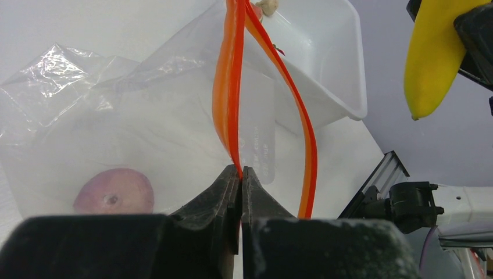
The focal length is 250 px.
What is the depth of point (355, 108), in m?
0.468
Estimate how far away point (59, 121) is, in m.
0.307
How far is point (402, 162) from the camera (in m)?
0.777
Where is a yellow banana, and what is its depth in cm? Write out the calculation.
Position in the image: (437, 50)
Edges: (410, 41), (460, 64)
Apparent size = √((460 − 410)² + (64 − 41)²) = 55 px
True size ≈ 3.5 cm
Depth = focal length × true size ÷ apparent size = 250 × 3.5 ÷ 55 = 15.9 cm
